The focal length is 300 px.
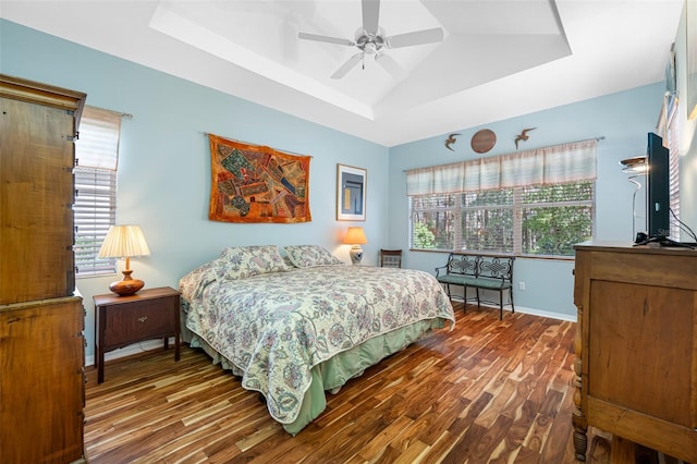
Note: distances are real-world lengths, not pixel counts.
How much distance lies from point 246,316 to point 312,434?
2.74ft

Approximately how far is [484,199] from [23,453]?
4813 mm

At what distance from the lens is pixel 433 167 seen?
486cm

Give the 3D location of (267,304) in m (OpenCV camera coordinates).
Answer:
(-0.54, 0.48, 2.00)

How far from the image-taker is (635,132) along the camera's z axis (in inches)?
129

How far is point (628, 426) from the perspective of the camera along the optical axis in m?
1.36

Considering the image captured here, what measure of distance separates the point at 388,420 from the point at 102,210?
9.34ft

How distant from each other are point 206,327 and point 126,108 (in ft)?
6.88

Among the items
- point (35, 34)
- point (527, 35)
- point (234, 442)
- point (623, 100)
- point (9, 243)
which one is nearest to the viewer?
point (9, 243)

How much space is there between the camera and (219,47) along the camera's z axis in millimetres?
2742

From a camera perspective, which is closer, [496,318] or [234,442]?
[234,442]

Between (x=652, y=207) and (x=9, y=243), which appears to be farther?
(x=652, y=207)

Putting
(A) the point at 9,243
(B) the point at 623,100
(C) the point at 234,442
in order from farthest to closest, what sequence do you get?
1. (B) the point at 623,100
2. (C) the point at 234,442
3. (A) the point at 9,243

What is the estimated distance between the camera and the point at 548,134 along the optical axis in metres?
3.84

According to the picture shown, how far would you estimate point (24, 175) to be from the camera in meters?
1.15

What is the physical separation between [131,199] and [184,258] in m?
0.73

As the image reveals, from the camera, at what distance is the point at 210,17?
2588 millimetres

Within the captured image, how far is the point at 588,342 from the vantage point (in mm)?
1462

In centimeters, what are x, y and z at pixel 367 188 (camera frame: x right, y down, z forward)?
(33, -74, 516)

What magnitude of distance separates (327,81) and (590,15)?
97.0 inches

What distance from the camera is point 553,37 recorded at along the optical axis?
8.62 ft

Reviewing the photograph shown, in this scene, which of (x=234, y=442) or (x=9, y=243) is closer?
(x=9, y=243)

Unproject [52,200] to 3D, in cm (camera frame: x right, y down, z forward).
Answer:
(-120, -13, 121)
